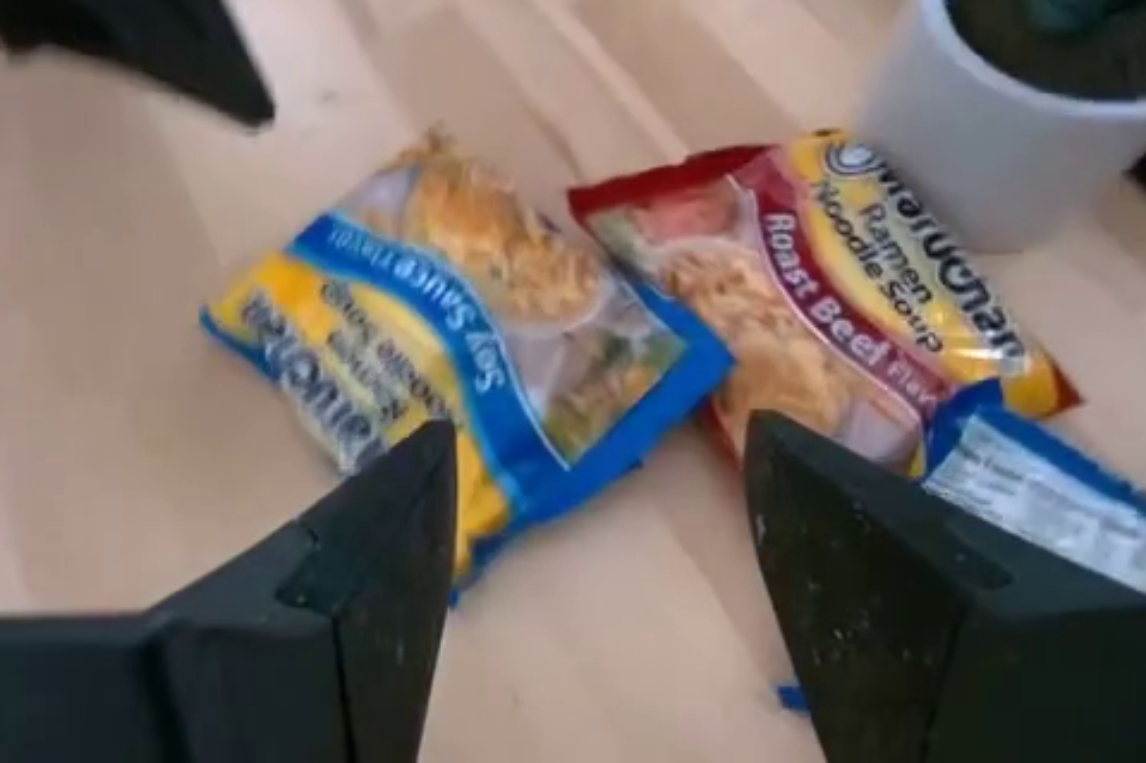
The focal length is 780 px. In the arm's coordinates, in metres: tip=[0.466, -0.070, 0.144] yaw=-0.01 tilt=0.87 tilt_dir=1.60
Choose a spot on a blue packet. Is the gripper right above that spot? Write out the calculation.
Blue packet: pixel (453, 343)
Spot straight below the gripper: (581, 631)
Offset right in the image ≈ -0.041 m
Offset up in the image ≈ 0.084 m
Image right, in the arm's axes = (cos(yaw), sin(yaw)) = (cos(-0.01), sin(-0.01)) = (1.000, -0.010)
Image up, in the arm's axes = (-sin(yaw), cos(yaw)) = (0.010, 1.000)
Move = offset right * image right + offset up * image up = -0.041 * (1.000, -0.010) + 0.084 * (0.010, 1.000) = (-0.040, 0.084) m
Target = tip + move = (0.466, -0.070) + (-0.040, 0.084) = (0.426, 0.014) m
Length of the move = sqrt((-0.040)^2 + 0.084^2) = 0.093 m
Lined up (within 0.02 m)? 0.093 >= 0.02, so no
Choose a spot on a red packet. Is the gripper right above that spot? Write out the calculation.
Red packet: pixel (848, 285)
Spot straight below the gripper: (581, 631)
Offset right in the image ≈ 0.089 m
Offset up in the image ≈ 0.102 m
Image right, in the arm's axes = (cos(yaw), sin(yaw)) = (cos(-0.01), sin(-0.01)) = (1.000, -0.010)
Image up, in the arm's axes = (-sin(yaw), cos(yaw)) = (0.010, 1.000)
Move = offset right * image right + offset up * image up = 0.089 * (1.000, -0.010) + 0.102 * (0.010, 1.000) = (0.090, 0.101) m
Target = tip + move = (0.466, -0.070) + (0.090, 0.101) = (0.556, 0.031) m
Length of the move = sqrt(0.090^2 + 0.101^2) = 0.135 m
Lined up (within 0.02 m)? 0.135 >= 0.02, so no
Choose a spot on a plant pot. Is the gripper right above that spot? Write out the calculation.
Plant pot: pixel (1051, 82)
Spot straight below the gripper: (581, 631)
Offset right in the image ≈ 0.155 m
Offset up in the image ≈ 0.159 m
Image right, in the arm's axes = (cos(yaw), sin(yaw)) = (cos(-0.01), sin(-0.01)) = (1.000, -0.010)
Image up, in the arm's axes = (-sin(yaw), cos(yaw)) = (0.010, 1.000)
Move = offset right * image right + offset up * image up = 0.155 * (1.000, -0.010) + 0.159 * (0.010, 1.000) = (0.157, 0.157) m
Target = tip + move = (0.466, -0.070) + (0.157, 0.157) = (0.623, 0.087) m
Length of the move = sqrt(0.157^2 + 0.157^2) = 0.222 m
Lined up (within 0.02 m)? 0.222 >= 0.02, so no
